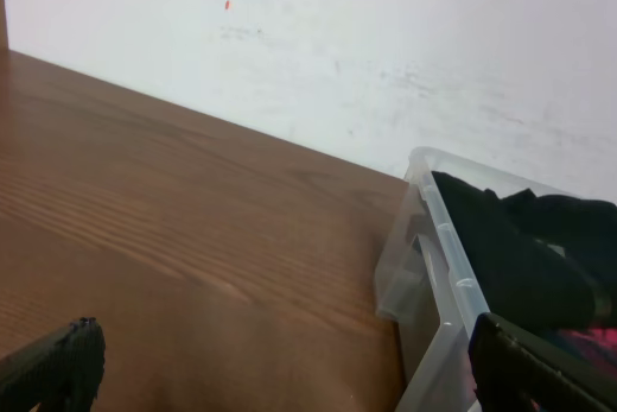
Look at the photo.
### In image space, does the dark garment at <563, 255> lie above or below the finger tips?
above

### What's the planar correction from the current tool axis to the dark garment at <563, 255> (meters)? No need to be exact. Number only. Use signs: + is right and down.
0.20, 0.08

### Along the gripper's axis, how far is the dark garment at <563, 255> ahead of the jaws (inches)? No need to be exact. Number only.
6

